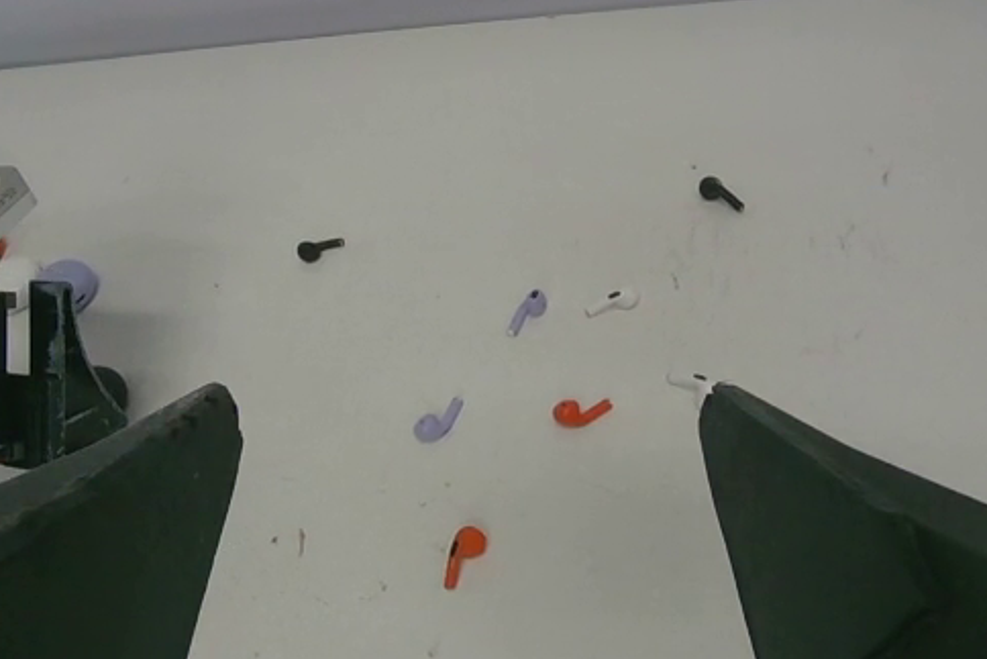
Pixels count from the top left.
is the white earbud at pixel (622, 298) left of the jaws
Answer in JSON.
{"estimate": false}
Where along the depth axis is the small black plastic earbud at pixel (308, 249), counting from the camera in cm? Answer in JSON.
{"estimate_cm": 56.1}
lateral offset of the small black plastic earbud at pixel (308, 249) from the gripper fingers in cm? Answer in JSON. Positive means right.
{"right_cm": -11.9}
